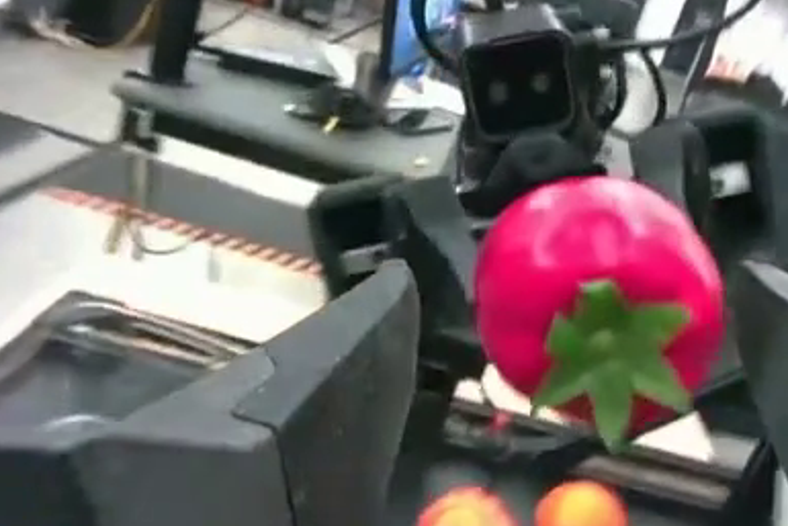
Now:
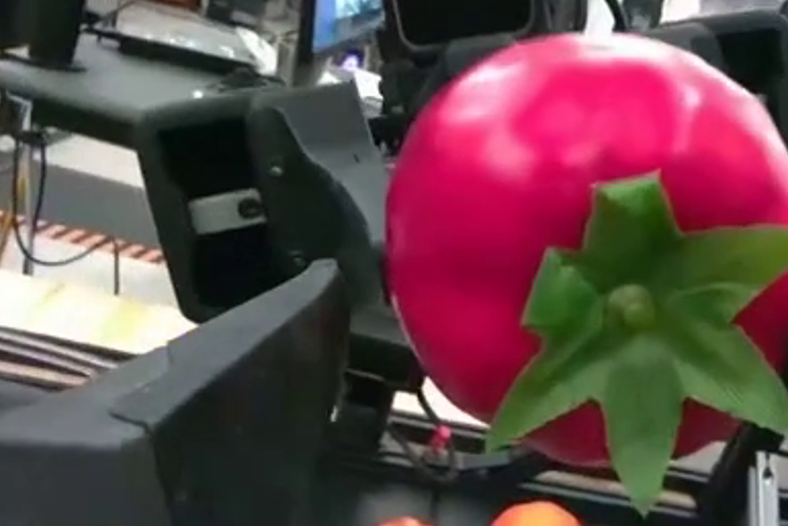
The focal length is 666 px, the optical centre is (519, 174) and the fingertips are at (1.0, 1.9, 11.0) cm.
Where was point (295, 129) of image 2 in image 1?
[413, 210]
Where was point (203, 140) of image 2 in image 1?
[350, 212]
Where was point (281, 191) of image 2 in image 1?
[403, 250]
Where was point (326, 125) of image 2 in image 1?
[433, 207]
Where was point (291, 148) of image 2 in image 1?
[410, 223]
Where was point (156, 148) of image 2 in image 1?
[320, 219]
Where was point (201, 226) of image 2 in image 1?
[349, 269]
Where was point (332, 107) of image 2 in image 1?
[436, 192]
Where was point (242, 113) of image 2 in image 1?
[378, 198]
